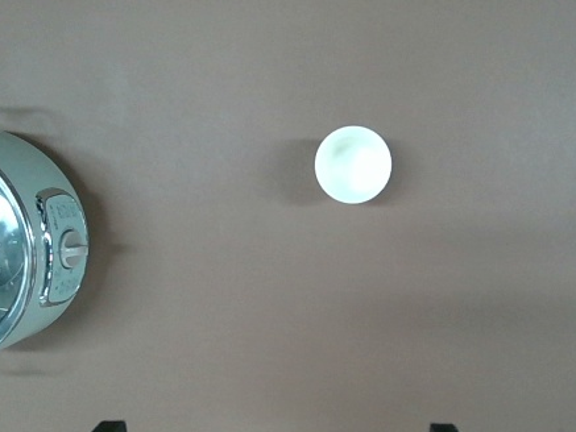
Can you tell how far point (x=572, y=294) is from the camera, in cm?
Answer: About 60 cm from the camera.
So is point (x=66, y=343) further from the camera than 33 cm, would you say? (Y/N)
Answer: Y
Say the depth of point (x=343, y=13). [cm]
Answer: Roughly 59 cm.
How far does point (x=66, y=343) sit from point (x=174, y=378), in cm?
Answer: Approximately 14 cm.
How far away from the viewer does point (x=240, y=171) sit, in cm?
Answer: I'd say 61 cm.
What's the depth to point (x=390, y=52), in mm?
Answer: Roughly 591 mm.
